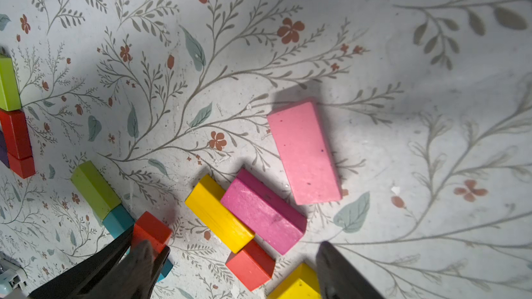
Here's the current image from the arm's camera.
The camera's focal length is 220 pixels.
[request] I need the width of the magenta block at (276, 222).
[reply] 3.2 centimetres wide.
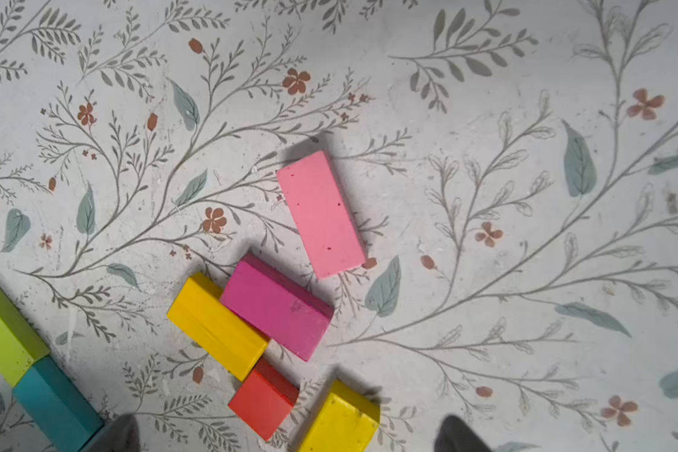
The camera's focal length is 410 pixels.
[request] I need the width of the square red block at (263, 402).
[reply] 3.1 centimetres wide.
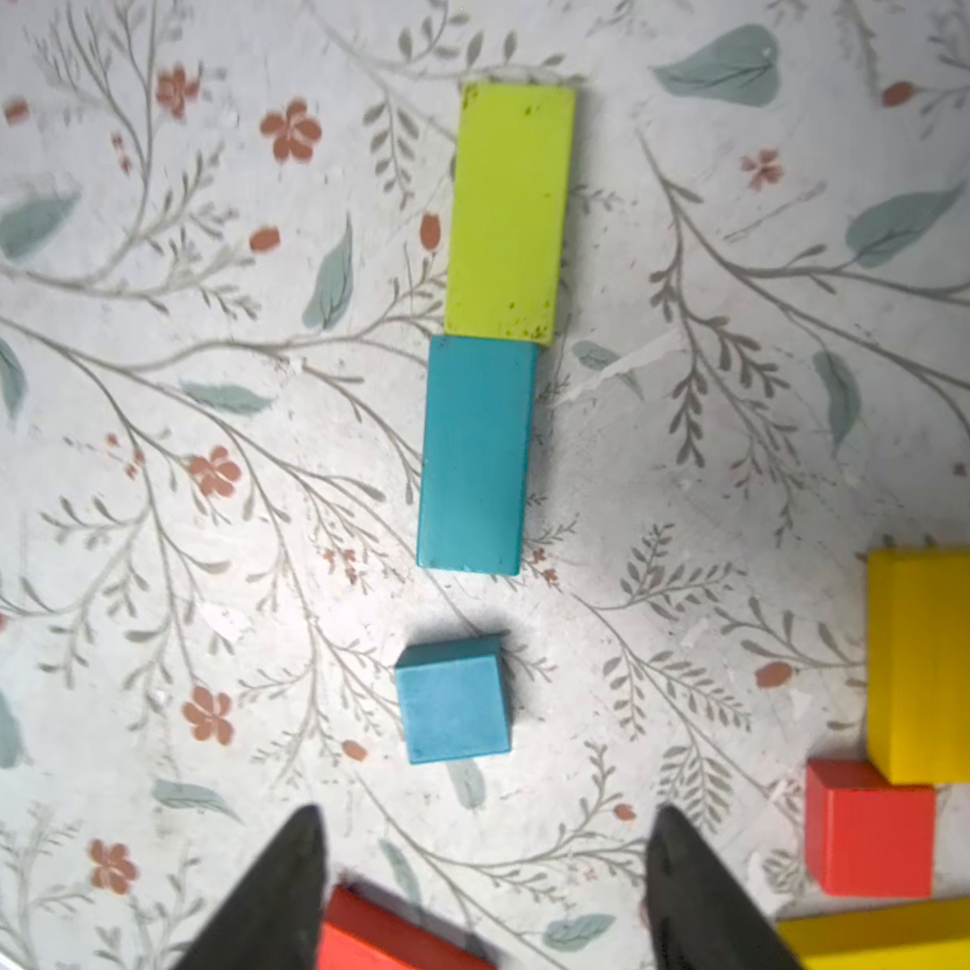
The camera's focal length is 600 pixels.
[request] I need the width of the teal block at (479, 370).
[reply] 2.8 centimetres wide.
